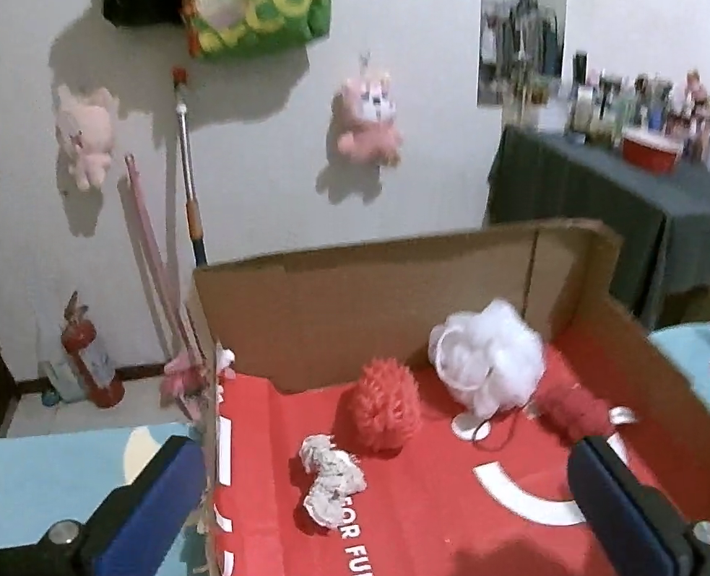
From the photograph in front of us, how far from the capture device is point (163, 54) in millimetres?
944

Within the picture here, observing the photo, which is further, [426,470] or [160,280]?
[160,280]

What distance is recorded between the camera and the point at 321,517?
0.259 metres

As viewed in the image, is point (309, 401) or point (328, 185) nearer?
point (309, 401)

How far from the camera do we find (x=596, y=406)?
0.316 m

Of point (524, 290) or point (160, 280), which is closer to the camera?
point (524, 290)

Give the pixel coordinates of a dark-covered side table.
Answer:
[659, 187]

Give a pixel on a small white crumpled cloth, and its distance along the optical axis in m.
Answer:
(329, 479), 0.275 m

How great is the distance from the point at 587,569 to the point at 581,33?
1.424 metres

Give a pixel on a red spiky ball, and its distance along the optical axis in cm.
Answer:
(383, 404), 30.7 cm

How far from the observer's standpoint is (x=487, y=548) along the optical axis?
251mm

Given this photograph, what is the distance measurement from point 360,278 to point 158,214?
3.353ft

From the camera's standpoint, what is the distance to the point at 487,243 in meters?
0.350

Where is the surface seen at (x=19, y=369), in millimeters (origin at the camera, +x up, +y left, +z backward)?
(-287, 1295, -1317)

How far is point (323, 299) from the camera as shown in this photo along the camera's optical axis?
346mm

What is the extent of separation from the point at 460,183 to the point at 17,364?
170.9 cm

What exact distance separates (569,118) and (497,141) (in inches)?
9.34

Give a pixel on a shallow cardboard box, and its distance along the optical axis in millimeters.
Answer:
(693,390), 260 millimeters

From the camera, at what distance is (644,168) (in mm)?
908

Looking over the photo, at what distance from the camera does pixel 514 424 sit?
346mm

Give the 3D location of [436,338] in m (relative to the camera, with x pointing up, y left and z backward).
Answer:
(-0.042, -0.068, -0.366)

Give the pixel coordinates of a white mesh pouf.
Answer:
[487,354]

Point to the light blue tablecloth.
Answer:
(22,504)
